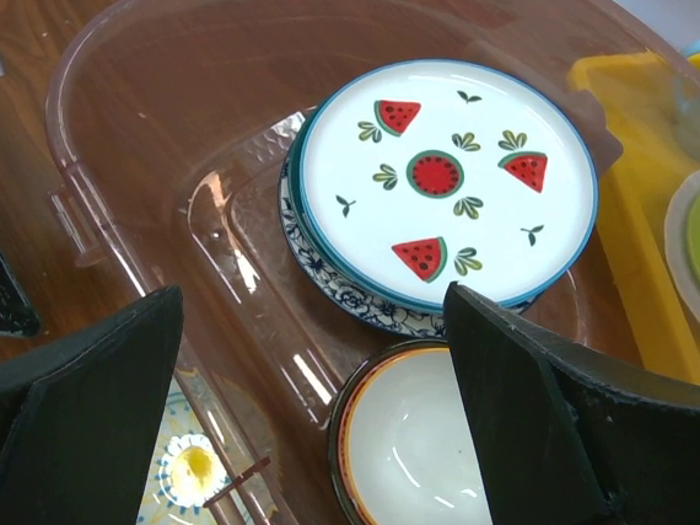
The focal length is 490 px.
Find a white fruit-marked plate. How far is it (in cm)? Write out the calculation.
Pixel: (445, 175)
Opposite edges: (299, 186), (596, 186)
Size in pixels = 596 - 299 = 297 px
True size ≈ 20.6 cm
Distance = focal length · true size / size in pixels = 490 · 20.6 / 297 = 34.0 cm
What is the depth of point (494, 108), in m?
0.37
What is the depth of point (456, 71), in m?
0.38
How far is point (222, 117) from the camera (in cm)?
45.0
